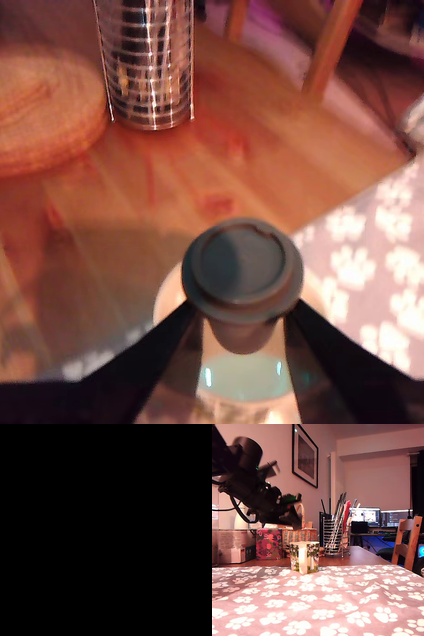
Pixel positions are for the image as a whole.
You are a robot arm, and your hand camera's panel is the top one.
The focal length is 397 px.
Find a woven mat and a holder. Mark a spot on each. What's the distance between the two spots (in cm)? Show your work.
Woven mat: at (20, 110), depth ≈ 36.4 cm
Holder: at (145, 62), depth ≈ 36.7 cm
Offset in the image plane ≈ 12.1 cm
Depth offset = 36.7 - 36.4 = 0.3 cm
Distance = sqrt(offset in the image plane^2 + depth offset^2) = sqrt(12.1^2 + 0.3^2) = 12.1 cm
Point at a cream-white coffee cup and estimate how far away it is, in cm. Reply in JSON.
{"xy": [167, 299], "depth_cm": 19.0}
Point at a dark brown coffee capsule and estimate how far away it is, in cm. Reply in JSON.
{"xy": [242, 263], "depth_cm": 11.2}
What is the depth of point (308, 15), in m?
0.66
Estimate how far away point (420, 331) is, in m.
0.27
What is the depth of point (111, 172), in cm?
36.6
